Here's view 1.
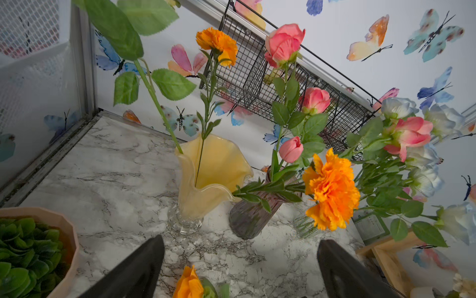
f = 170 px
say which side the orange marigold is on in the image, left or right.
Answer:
right
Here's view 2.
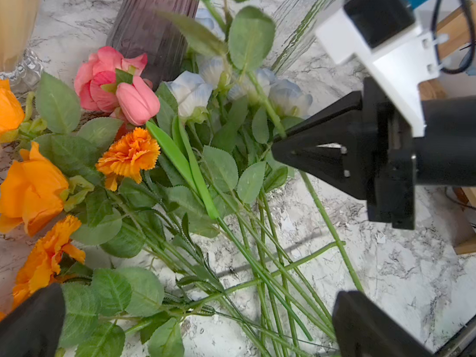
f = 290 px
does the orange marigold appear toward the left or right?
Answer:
left
